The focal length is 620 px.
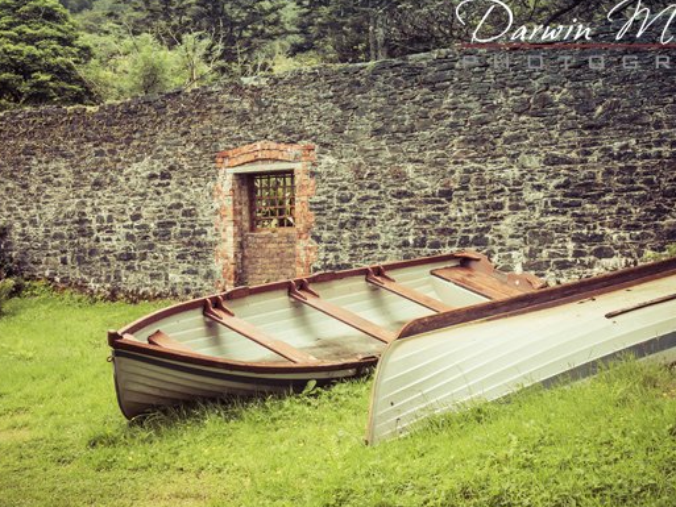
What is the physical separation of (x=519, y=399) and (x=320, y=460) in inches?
45.6

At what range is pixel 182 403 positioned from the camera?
440 cm

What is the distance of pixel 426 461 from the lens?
3029 mm

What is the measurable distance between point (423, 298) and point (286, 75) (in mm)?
4327

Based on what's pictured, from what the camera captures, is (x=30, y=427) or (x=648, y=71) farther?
(x=648, y=71)

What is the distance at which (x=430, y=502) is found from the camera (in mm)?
2721

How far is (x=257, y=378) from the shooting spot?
14.2 ft

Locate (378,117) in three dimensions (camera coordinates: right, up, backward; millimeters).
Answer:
(529, 1768, -8022)

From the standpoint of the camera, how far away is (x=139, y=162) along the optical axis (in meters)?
9.81

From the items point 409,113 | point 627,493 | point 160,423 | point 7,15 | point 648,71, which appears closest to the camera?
point 627,493

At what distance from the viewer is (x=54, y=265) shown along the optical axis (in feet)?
35.1

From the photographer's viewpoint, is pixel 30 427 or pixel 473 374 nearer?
pixel 473 374

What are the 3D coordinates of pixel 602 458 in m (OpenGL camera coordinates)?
(1.11, -0.86, -2.68)

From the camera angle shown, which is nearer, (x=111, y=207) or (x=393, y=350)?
(x=393, y=350)

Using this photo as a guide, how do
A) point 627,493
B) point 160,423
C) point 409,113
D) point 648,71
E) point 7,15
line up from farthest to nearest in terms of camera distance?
1. point 7,15
2. point 409,113
3. point 648,71
4. point 160,423
5. point 627,493

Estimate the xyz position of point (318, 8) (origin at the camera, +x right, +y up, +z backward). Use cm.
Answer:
(-67, 825, -2057)

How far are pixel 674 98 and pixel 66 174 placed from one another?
9.05m

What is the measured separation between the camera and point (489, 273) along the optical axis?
6.44 metres

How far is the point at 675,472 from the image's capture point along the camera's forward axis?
8.19 ft

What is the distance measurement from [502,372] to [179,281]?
689 centimetres

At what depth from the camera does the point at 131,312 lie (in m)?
9.18

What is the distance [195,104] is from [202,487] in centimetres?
693

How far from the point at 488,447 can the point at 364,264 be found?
17.3ft
